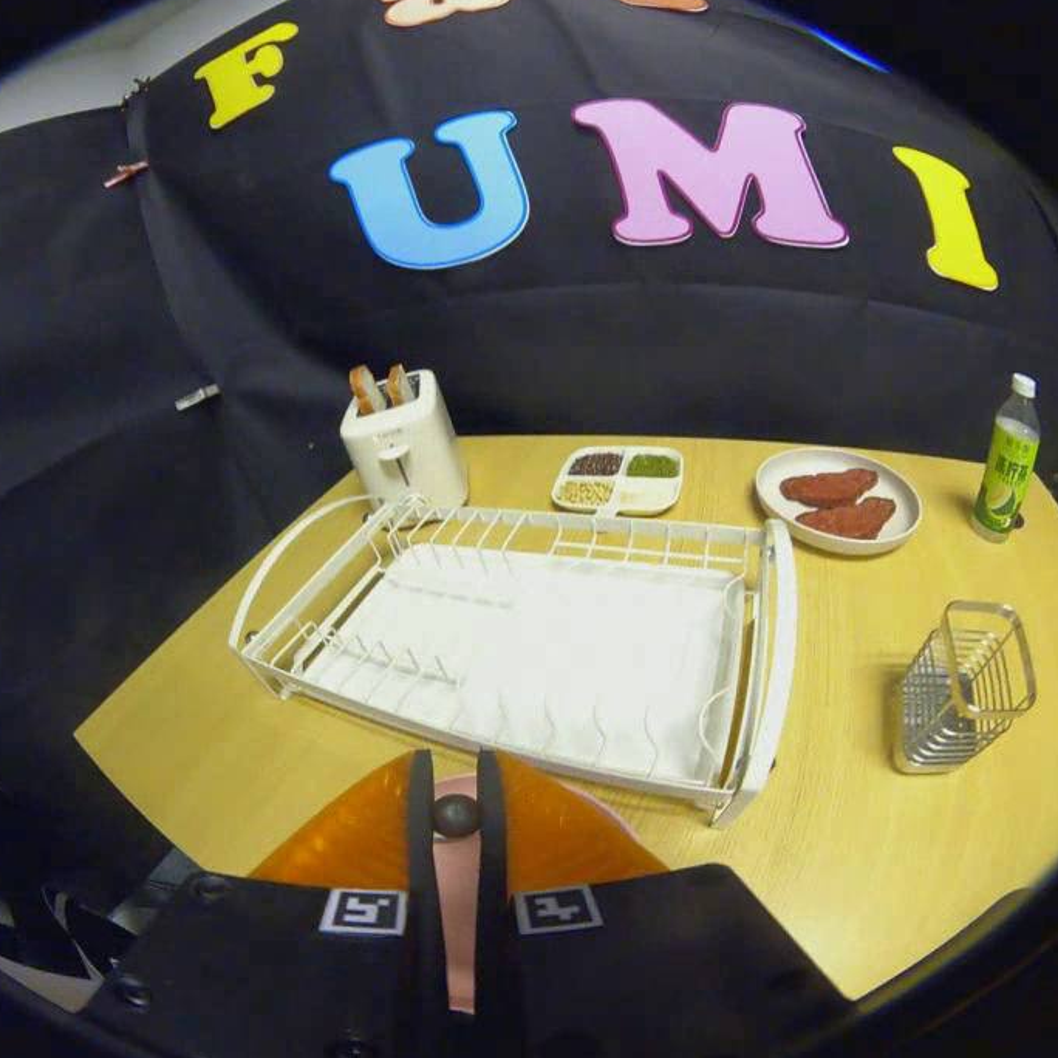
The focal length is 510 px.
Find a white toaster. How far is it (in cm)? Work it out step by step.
Location: (402, 444)
Edge pixels: (355, 467), (454, 430)
Apparent size = sqrt((454 - 355)^2 + (467 - 430)^2) = 106 px
True size: about 12.4 cm
Depth = focal length * true size / apparent size = 510 * 12.4 / 106 = 59.7 cm
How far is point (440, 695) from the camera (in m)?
0.396
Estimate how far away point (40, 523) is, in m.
0.641
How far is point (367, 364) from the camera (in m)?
0.859
